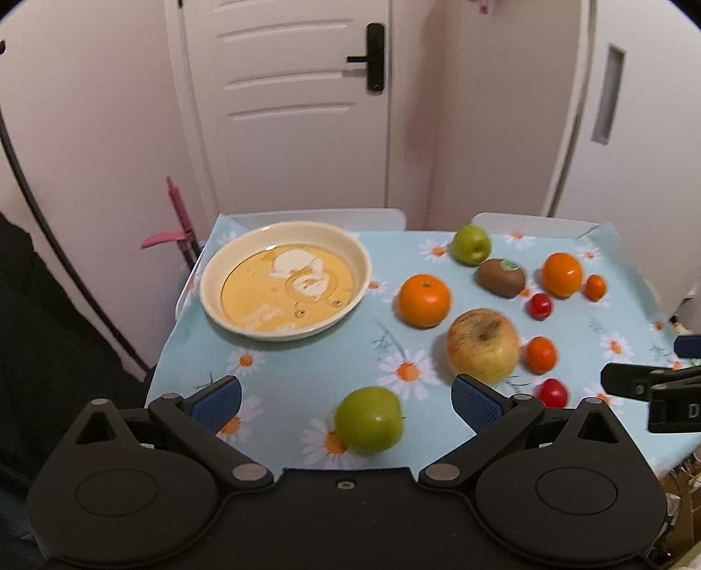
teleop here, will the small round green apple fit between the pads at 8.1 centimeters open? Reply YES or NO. YES
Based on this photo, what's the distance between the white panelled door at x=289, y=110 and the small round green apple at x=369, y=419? 120.2 centimeters
